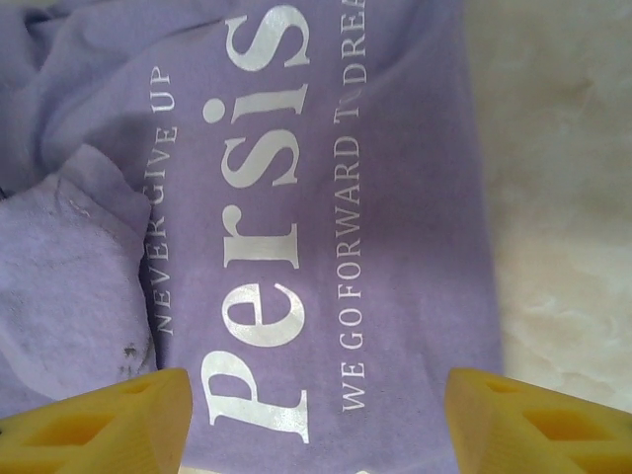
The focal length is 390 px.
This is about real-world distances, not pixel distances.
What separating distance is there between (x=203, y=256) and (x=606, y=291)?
163 millimetres

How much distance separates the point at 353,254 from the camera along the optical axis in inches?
5.69

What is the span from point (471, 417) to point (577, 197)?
117 millimetres

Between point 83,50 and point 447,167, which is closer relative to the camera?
point 447,167

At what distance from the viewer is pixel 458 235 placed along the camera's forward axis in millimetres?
144

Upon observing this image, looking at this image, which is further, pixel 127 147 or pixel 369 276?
pixel 127 147

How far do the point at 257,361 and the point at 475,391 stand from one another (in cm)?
9.6

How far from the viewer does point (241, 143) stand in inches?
6.22

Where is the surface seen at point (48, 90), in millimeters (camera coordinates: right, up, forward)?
(-135, 76, 194)

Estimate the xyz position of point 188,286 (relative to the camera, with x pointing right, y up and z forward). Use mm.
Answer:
(-53, -19, 161)

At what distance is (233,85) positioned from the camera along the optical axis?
165 mm

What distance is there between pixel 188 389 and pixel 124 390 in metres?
0.02

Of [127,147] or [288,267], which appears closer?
[288,267]

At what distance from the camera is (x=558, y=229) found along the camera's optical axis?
0.16 meters

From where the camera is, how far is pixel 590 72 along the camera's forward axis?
15.2 cm

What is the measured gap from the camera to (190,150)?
16.7 cm

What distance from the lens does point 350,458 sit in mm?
155
